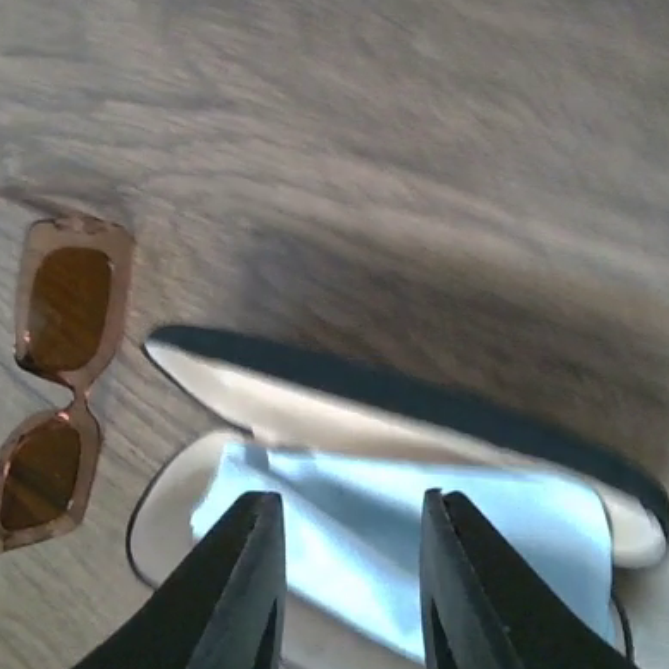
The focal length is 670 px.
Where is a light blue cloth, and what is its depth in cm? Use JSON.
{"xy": [349, 508], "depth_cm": 21.5}
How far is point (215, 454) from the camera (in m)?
0.245
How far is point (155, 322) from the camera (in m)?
0.274
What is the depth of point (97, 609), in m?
0.303
